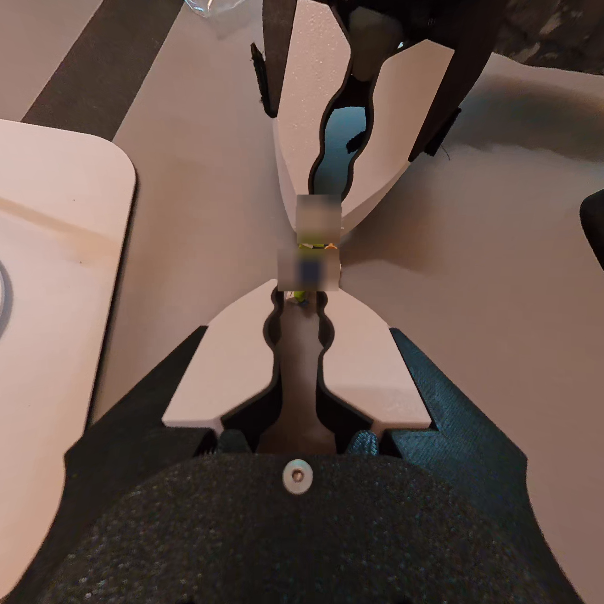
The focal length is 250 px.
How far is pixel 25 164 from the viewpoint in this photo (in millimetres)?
142

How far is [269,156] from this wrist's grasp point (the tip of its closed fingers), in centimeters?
10.8

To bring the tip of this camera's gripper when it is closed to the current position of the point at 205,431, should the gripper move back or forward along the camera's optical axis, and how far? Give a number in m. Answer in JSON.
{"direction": "back", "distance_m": 0.083}

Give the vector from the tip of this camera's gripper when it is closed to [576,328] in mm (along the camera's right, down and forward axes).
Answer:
(228, 31, 66)

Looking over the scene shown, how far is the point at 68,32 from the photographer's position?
17.4 centimetres

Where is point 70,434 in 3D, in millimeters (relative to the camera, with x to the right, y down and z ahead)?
(-105, 61, 116)

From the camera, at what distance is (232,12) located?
21.5 cm

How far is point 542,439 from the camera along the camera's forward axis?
17.5 centimetres

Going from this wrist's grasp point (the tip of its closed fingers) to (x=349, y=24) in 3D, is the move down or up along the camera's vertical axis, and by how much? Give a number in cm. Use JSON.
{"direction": "up", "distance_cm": 11.9}

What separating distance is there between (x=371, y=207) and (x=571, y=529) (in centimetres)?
24.0

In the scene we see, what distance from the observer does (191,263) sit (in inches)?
6.03

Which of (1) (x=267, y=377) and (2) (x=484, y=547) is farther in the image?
(1) (x=267, y=377)

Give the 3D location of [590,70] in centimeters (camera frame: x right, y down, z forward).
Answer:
(22.1, -17.7, 19.3)

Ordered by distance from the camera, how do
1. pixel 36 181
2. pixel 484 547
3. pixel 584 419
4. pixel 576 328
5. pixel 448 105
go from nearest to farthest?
1. pixel 484 547
2. pixel 448 105
3. pixel 36 181
4. pixel 584 419
5. pixel 576 328

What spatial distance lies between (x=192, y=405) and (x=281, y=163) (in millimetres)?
117

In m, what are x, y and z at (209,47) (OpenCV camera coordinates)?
(-0.073, -0.199, 0.199)

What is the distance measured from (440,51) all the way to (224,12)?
216 millimetres

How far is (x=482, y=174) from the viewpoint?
233mm

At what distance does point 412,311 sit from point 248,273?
11.6cm

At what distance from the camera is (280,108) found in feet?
0.382

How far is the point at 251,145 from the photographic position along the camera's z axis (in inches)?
7.28

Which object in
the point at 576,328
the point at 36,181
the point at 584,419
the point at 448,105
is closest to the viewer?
the point at 448,105

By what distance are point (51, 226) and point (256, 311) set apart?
13.0 centimetres

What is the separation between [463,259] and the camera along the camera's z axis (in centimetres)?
20.2

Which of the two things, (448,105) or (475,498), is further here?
(448,105)

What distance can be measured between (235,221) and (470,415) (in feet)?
0.514

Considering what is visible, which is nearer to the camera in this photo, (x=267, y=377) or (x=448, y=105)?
(x=267, y=377)
